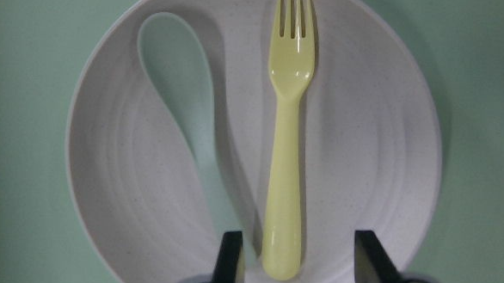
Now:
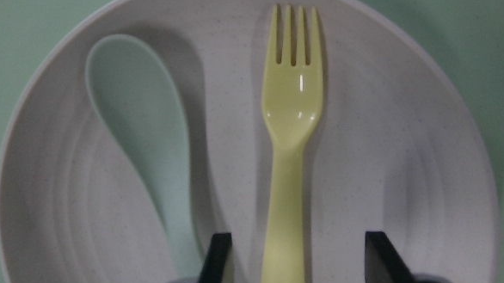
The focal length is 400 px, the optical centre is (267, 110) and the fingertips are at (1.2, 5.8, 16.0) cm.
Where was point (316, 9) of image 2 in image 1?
out of view
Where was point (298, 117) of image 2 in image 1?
[296, 75]
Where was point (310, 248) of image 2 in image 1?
[305, 178]
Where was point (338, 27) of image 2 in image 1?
[326, 8]
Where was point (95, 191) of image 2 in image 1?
[138, 136]
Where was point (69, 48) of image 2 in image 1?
[126, 22]
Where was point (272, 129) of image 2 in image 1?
[276, 86]
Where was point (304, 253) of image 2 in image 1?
[299, 182]
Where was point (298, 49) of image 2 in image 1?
[296, 25]
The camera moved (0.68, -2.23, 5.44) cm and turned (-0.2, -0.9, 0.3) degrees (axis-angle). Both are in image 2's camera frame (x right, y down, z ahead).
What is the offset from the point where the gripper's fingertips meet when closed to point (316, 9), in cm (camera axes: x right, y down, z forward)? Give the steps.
Match in image 1: out of view, so can't triangulate
Estimated depth ≈ 15.4 cm
Right of the camera = (x - centre x) * depth / focal length = (316 - 267) * 15.4 / 400 = 1.9 cm
Down from the camera = (y - centre y) * depth / focal length = (9 - 110) * 15.4 / 400 = -3.9 cm
From the fingertips = (right, down, depth) - fingertips = (1.9, -3.9, 15.4) - (1.2, 5.8, 16.0) = (0.7, -9.7, -0.6) cm
Between the fingers? no
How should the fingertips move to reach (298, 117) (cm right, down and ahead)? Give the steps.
Match in image 1: (296, 75)
Lens distortion: small
Corrected for the turn = (296, 75) rotated by (0.2, 0.9, -0.3) degrees = (302, 73)
Parallax in y = 73 - 117 = -44 px
Pixels from centre = 73 - 110 = -37 px
Depth = (focal length * move down - pixels from centre * move ahead) / parallax = (400 * (-2.23) - (-37) * 5.44) / (-44) = (-892 - (-201.28)) / (-44) = -690.72 / (-44) = 15.7 cm
Right of the camera = (x - centre x) * depth / focal length = (298 - 267) * 15.7 / 400 = 1.2 cm
Down from the camera = (y - centre y) * depth / focal length = (117 - 110) * 15.7 / 400 = 0.3 cm
From the fingertips = (right, down, depth) - fingertips = (1.2, 0.3, 15.7) - (1.2, 5.8, 16.0) = (0.0, -5.5, -0.3) cm
Between the fingers? no
